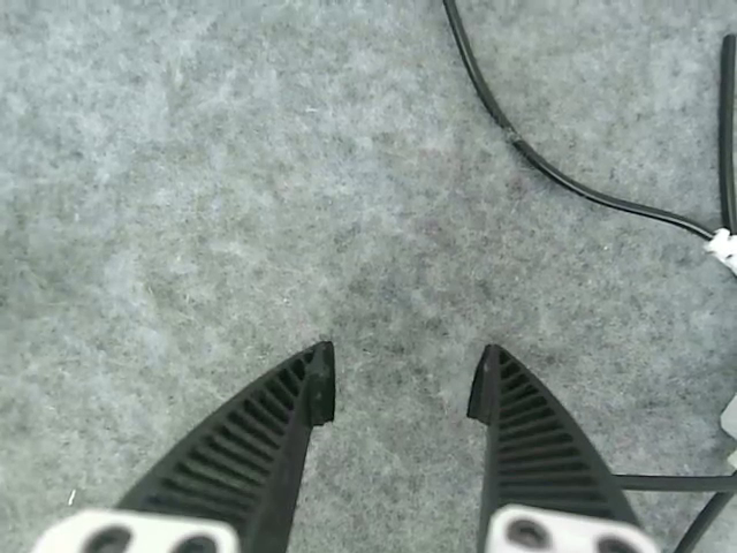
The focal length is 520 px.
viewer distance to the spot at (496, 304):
16.0 centimeters
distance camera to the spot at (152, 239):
15.9 centimeters
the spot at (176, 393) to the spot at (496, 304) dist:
9.9 centimeters
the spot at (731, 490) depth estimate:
14.8 centimeters
